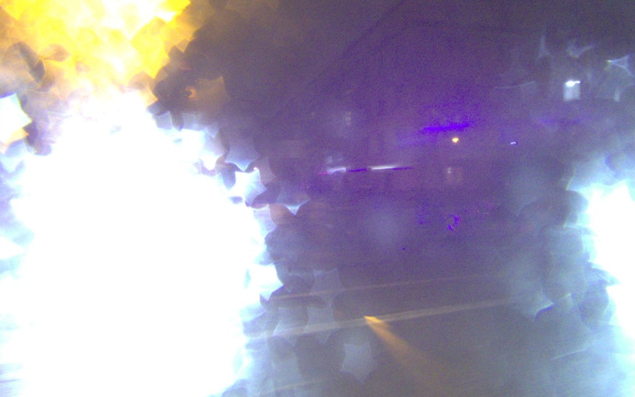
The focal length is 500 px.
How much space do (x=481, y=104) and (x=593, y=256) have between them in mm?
26657

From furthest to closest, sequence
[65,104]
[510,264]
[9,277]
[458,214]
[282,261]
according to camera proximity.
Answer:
[65,104], [458,214], [282,261], [510,264], [9,277]

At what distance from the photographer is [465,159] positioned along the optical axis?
122ft

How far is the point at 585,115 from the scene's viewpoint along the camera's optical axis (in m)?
36.5

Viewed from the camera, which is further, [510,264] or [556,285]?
[510,264]

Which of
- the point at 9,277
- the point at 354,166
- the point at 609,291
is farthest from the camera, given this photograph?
the point at 354,166

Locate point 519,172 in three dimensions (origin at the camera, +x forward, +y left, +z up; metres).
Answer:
(26.55, -10.46, 1.31)

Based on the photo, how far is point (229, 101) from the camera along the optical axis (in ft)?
82.0

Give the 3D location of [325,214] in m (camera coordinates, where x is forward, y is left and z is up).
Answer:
(15.88, -0.23, -0.48)

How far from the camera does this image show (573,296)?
24.1ft

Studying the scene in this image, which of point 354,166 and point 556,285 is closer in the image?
point 556,285

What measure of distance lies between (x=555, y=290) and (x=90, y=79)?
70.6 ft

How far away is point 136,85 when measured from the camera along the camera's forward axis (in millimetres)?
25224

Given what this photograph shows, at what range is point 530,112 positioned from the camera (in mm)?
38814

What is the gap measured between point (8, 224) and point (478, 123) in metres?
33.7

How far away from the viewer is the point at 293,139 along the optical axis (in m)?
16.9

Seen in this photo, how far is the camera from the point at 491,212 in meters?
22.0

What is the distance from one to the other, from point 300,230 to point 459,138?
74.7ft

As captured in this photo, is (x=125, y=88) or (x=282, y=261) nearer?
(x=282, y=261)

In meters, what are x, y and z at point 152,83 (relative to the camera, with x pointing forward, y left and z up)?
(24.97, 8.54, 5.72)

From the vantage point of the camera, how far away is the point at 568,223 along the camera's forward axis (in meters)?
19.3

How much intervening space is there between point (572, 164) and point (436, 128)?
10.4 metres

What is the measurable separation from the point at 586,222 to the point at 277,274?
47.1 feet
